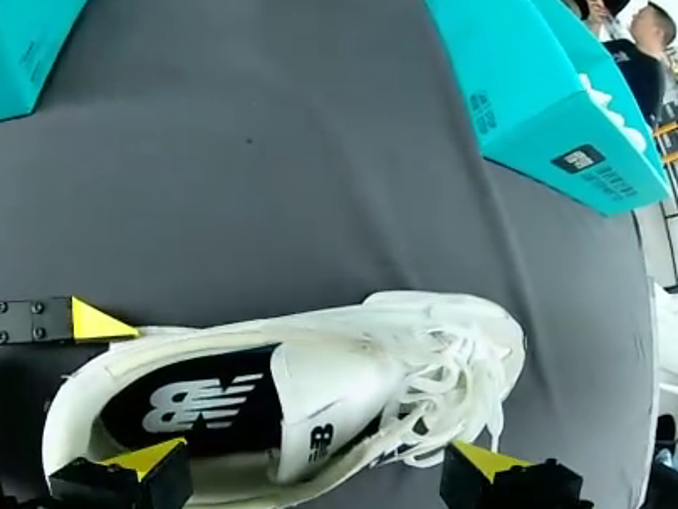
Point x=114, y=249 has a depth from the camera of 18.1 cm.
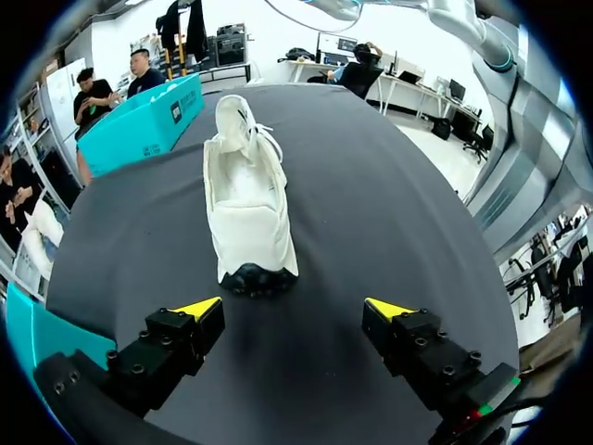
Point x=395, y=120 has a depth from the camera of 256.7 cm.
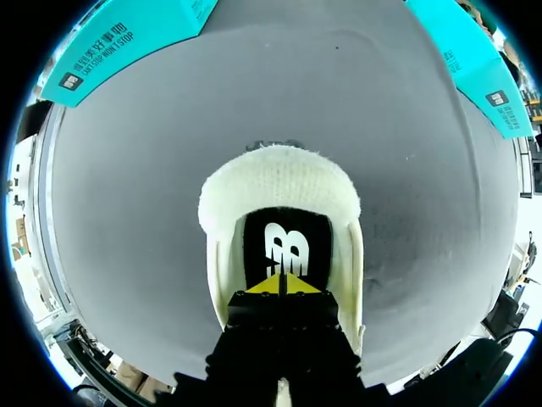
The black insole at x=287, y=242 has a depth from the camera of 10.8 cm.
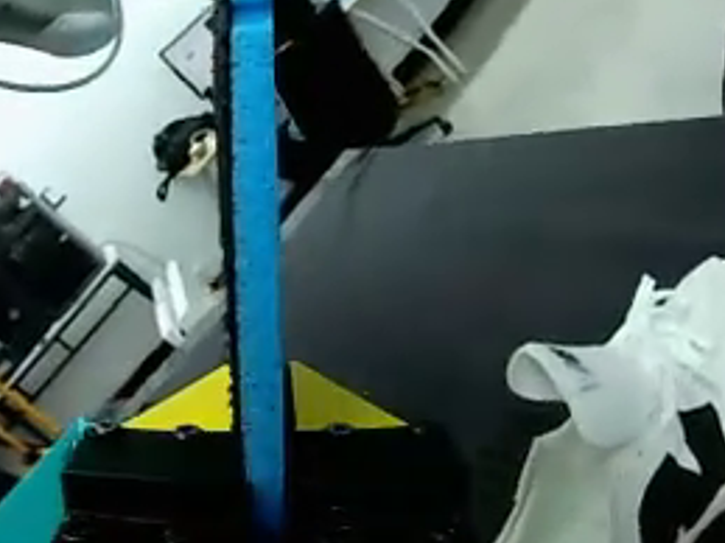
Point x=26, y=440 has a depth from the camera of 272.4 cm.
